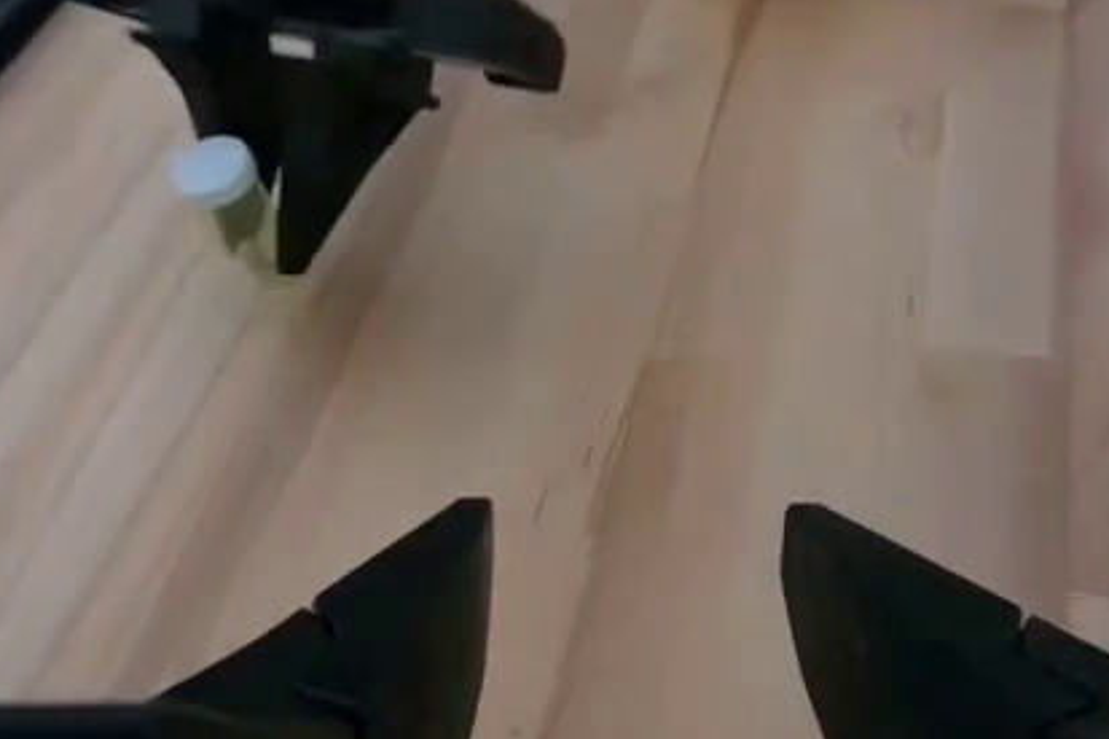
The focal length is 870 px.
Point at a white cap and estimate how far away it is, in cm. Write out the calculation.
Location: (213, 173)
Edge pixels: (177, 190), (252, 153)
Apparent span = √((252 − 177)² + (190 − 153)²) = 84 px
True span ≈ 2.6 cm
Distance from the camera = focal length × true span ÷ apparent span = 870 × 2.6 ÷ 84 = 26.9 cm
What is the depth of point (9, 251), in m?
0.39
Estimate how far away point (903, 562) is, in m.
0.09
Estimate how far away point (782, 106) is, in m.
0.37
